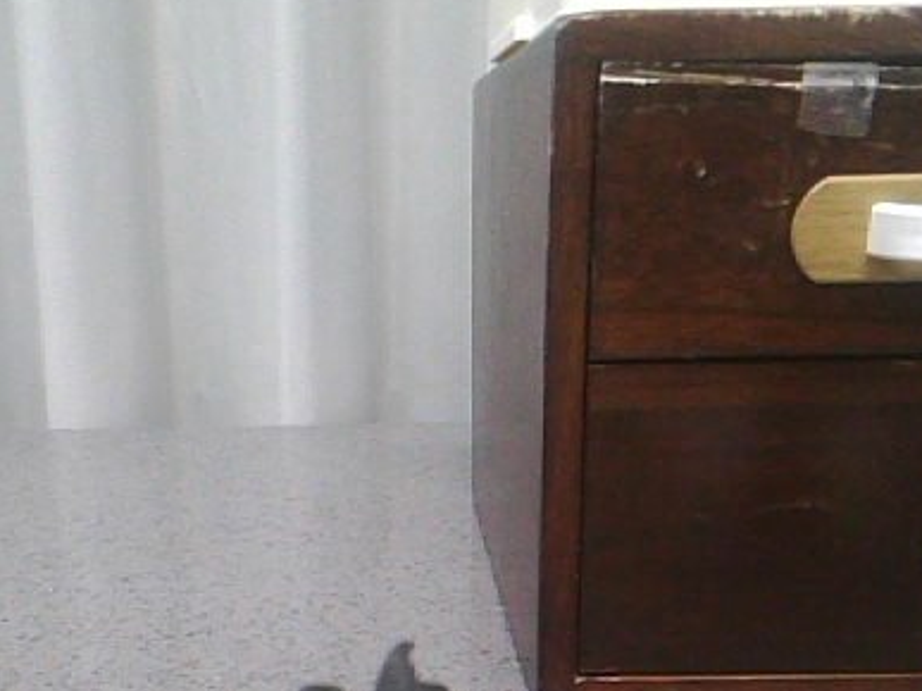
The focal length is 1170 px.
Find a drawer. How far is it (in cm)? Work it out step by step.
Position in the image: (796, 518)
Edges: (857, 360), (860, 672)
Size in pixels = sqrt((860 - 857)^2 + (672 - 360)^2) = 312 px
Actual size: about 10.0 cm
Depth = focal length * actual size / size in pixels = 1170 * 10.0 / 312 = 37.5 cm
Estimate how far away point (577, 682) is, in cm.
37.3
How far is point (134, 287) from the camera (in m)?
0.769
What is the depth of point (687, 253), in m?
0.335
